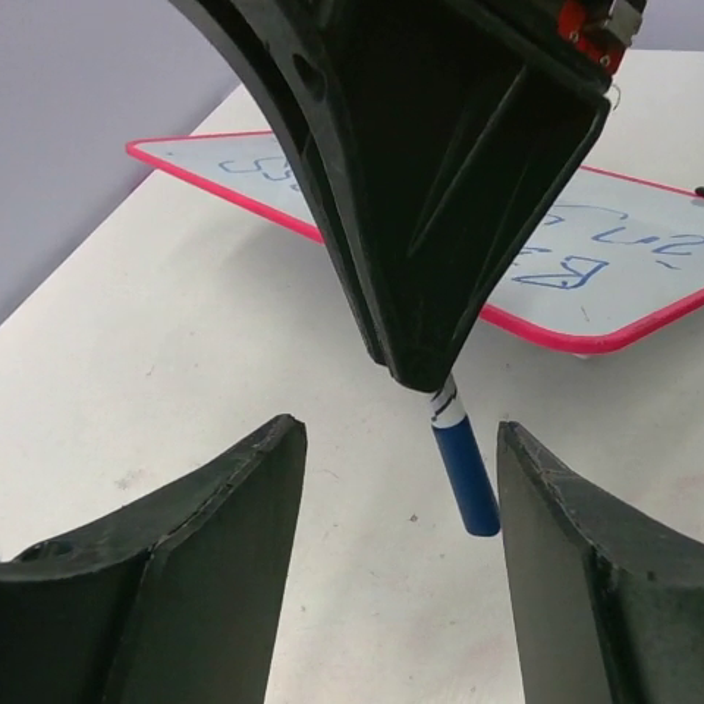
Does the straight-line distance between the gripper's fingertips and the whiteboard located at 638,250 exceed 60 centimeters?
no
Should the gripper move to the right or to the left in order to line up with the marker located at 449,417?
right
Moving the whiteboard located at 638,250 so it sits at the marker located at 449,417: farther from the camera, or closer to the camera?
closer
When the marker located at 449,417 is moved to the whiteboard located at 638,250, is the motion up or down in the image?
up
